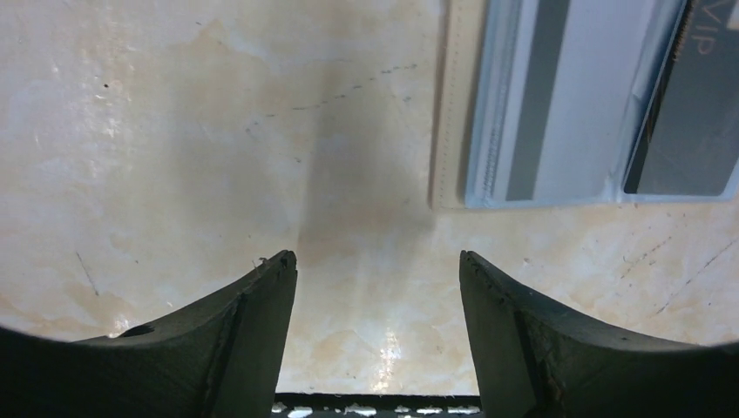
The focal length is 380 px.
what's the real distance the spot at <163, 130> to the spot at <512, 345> 5.3 in
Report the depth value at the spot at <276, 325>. 4.6 in
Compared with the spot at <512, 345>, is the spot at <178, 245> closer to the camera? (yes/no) No
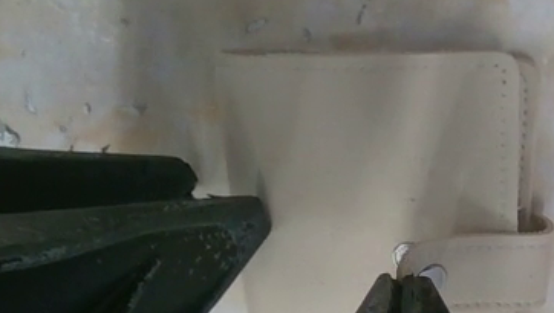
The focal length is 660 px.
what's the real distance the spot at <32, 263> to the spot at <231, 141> 2.8 in
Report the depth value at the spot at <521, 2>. 5.9 in
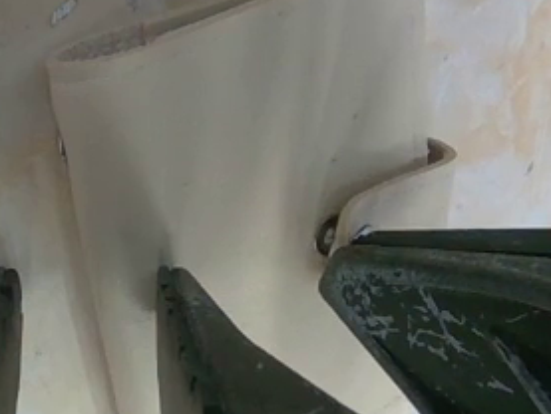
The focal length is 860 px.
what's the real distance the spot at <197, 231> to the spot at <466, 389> 2.0 in
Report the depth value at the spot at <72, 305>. 6.3 in
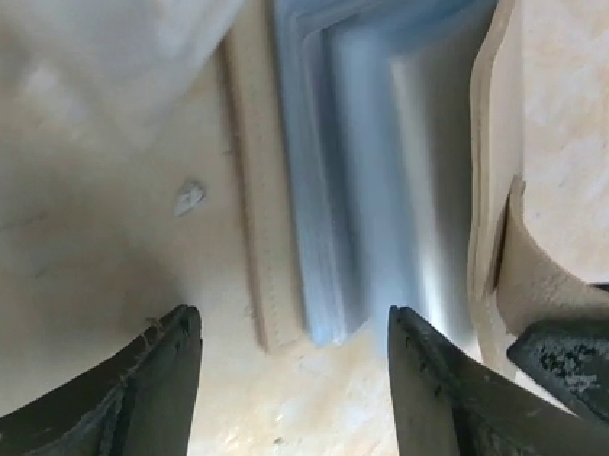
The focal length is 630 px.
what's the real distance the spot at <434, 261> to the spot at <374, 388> 2.2 in
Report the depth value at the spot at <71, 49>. 4.5 in
